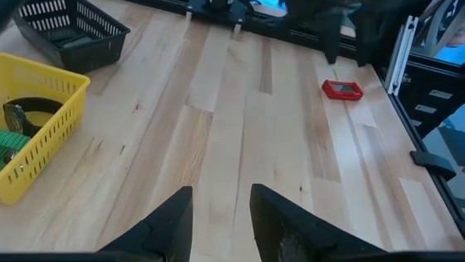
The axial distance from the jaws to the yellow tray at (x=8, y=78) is 22 cm.
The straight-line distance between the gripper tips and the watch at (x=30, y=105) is 30 cm.
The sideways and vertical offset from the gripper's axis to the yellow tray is 23 cm left and 3 cm up.
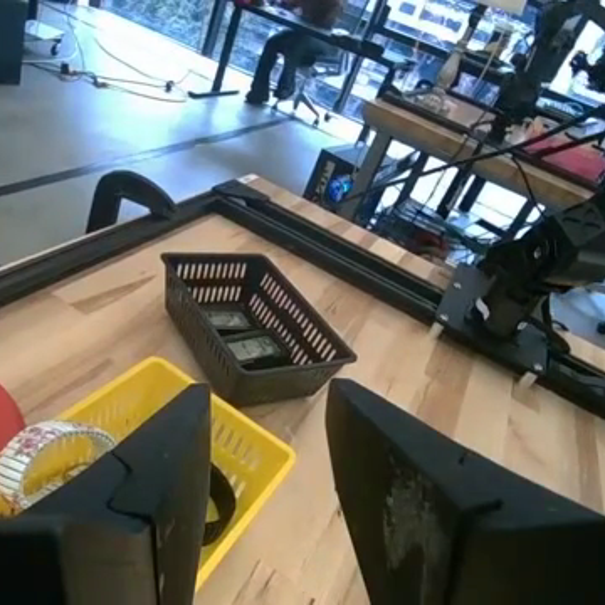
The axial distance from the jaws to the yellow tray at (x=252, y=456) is 19 cm.
